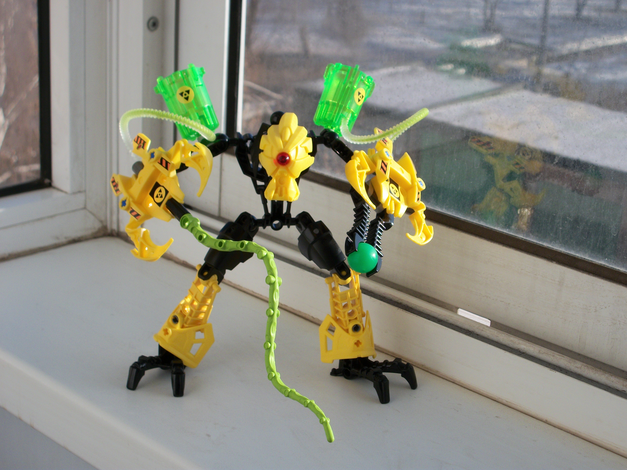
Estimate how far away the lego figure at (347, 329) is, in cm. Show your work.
Edge pixels: (126, 230), (432, 230)
Real span ≈ 17.6 cm
Span in pixels = 432 - 126 = 306 px
Focal length ≈ 1230 px
Distance from the camera = focal length · real span / span in pixels = 1230 · 17.6 / 306 = 70.7 cm
